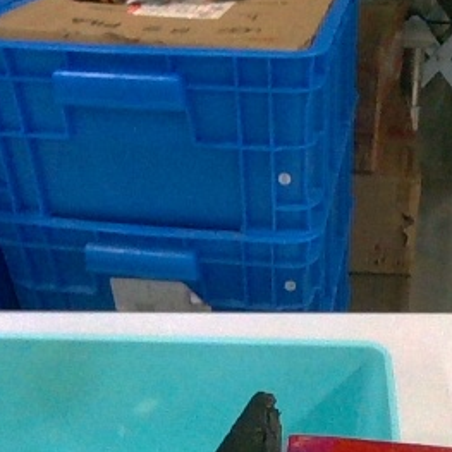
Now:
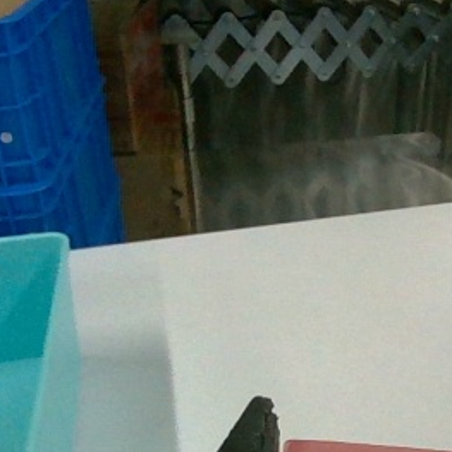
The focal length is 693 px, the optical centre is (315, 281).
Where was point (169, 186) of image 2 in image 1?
[401, 211]
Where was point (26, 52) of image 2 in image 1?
[321, 86]
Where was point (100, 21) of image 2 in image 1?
[359, 30]
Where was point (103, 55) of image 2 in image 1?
[359, 68]
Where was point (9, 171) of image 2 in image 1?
[280, 214]
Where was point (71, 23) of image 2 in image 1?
[347, 40]
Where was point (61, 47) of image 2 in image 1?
[339, 70]
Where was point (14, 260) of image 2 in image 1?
[319, 364]
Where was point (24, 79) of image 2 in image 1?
[315, 116]
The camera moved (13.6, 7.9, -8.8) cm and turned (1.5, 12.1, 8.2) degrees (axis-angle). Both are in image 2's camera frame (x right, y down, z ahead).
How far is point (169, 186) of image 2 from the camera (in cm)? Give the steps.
Match in image 1: (401, 211)
Lens distortion: small
Corrected for the turn = (401, 211) rotated by (-1.5, -12.1, -8.2) degrees = (245, 228)
Disparity in x = 245 − 169 = 76 px
Pixels from centre = 245 − 315 = -70 px
Depth = (focal length × move right − pixels from centre × move ahead) ÷ disparity = (693 × 13.6 − (-70) × (-8.8)) ÷ 76 = (9424.8 − 616) ÷ 76 = 8808.8 ÷ 76 = 115.9 cm
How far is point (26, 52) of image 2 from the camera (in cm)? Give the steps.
Match in image 1: (321, 86)
Lens distortion: small
Corrected for the turn = (321, 86) rotated by (-1.5, -12.1, -8.2) degrees = (146, 113)
Disparity in x = 146 − 26 = 120 px
Pixels from centre = 146 − 315 = -169 px
Depth = (focal length × move right − pixels from centre × move ahead) ÷ disparity = (693 × 13.6 − (-169) × (-8.8)) ÷ 120 = (9424.8 − 1487.2) ÷ 120 = 7937.6 ÷ 120 = 66.1 cm
